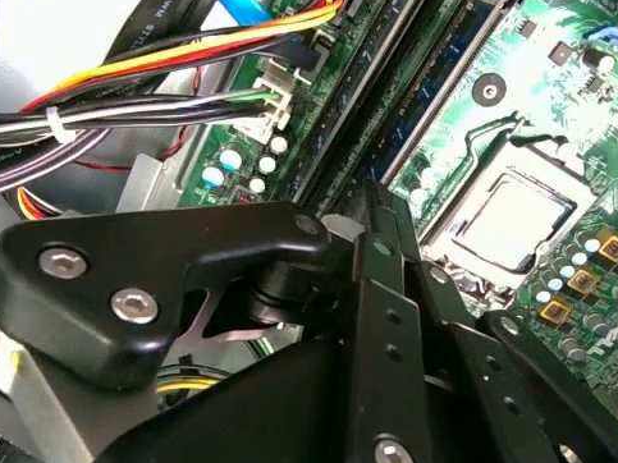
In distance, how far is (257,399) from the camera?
7.4cm

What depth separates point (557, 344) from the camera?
0.754ft

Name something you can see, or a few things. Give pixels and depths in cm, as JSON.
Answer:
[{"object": "ram", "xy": [444, 86], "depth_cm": 16.4}]

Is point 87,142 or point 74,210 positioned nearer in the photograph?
point 87,142

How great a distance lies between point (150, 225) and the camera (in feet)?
0.308

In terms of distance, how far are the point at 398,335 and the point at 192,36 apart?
87 millimetres

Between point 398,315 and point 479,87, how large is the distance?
0.366 feet

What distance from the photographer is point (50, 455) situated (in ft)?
0.232

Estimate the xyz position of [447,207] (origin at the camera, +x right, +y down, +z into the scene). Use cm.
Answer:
(5.4, -0.9, 19.5)

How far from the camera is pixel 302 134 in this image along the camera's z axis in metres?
0.180

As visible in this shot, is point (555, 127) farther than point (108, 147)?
No

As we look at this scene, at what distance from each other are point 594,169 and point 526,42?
57 mm

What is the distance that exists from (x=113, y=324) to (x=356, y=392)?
0.116ft

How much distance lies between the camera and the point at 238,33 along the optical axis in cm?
12.8

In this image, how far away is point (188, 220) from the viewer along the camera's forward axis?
0.329ft

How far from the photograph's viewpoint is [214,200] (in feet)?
0.663

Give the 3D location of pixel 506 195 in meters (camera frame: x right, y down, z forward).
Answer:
(0.075, -0.014, 0.190)

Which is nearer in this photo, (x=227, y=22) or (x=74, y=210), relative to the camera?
(x=227, y=22)
